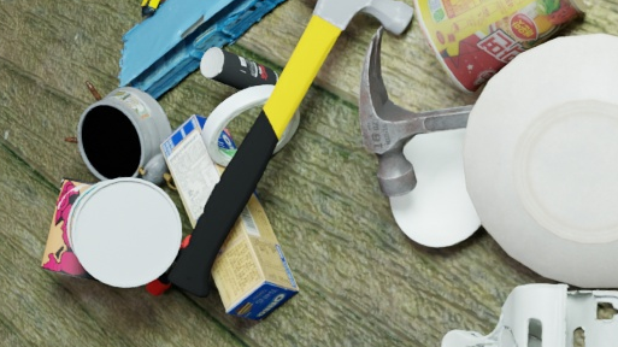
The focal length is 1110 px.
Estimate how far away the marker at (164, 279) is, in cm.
107.9
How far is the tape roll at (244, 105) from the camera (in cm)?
104.7
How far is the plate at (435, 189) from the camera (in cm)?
92.4
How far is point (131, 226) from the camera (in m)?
1.025
